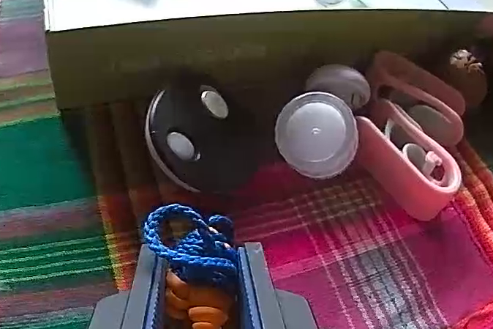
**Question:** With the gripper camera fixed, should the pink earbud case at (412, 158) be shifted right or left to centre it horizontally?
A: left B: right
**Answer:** A

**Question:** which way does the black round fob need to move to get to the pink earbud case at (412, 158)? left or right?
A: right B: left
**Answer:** A

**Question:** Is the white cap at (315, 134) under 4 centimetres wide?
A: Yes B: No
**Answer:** A

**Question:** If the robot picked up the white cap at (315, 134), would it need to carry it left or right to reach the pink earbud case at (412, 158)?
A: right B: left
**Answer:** A

